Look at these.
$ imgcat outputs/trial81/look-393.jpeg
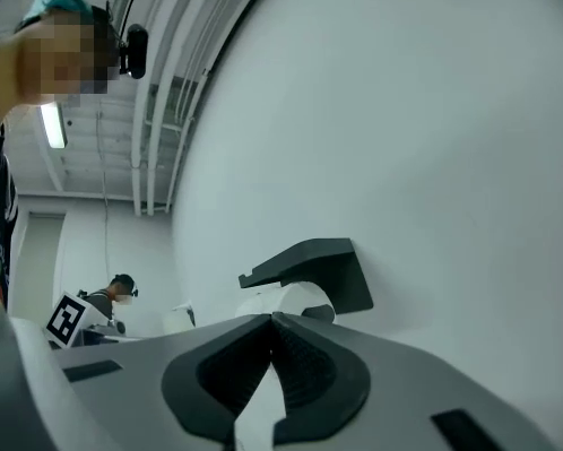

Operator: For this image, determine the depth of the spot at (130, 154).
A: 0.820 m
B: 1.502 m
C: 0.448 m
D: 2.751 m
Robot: B
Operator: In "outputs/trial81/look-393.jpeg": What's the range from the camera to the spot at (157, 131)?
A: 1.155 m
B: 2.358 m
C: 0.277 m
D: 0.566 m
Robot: A
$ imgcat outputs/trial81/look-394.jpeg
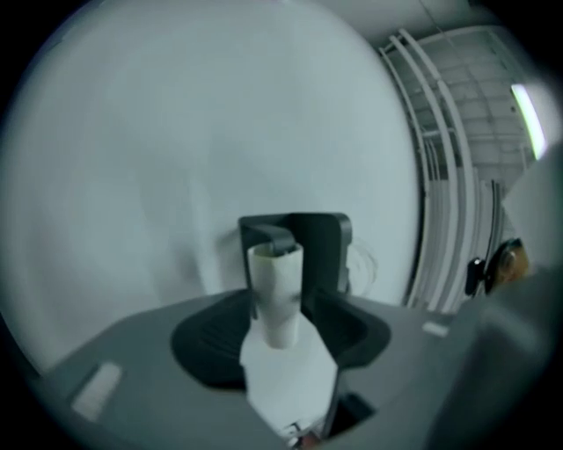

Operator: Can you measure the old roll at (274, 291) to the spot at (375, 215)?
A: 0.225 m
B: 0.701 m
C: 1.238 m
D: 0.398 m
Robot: D
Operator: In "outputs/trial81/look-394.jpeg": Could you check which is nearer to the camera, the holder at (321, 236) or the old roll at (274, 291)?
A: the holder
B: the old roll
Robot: B
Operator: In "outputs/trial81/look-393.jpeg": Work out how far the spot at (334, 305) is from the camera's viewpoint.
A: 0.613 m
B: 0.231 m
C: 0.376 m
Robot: B
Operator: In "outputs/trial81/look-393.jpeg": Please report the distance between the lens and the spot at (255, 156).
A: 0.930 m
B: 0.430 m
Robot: B
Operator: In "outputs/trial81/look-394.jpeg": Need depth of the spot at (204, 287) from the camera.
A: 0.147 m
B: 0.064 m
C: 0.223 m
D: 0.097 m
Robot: A
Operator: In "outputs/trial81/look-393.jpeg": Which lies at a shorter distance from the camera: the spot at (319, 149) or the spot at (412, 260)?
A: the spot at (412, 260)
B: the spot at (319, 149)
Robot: A
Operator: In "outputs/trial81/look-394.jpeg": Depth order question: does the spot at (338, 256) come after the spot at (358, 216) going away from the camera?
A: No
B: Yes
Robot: A
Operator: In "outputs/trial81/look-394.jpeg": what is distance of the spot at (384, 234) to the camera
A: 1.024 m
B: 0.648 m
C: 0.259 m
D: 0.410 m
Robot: D
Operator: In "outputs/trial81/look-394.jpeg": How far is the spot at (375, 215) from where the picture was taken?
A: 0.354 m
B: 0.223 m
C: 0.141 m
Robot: A
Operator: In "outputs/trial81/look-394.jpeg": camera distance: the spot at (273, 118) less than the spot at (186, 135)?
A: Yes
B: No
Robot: B
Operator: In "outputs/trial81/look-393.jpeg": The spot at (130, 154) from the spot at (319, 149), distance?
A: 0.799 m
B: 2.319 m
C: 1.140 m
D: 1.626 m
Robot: B
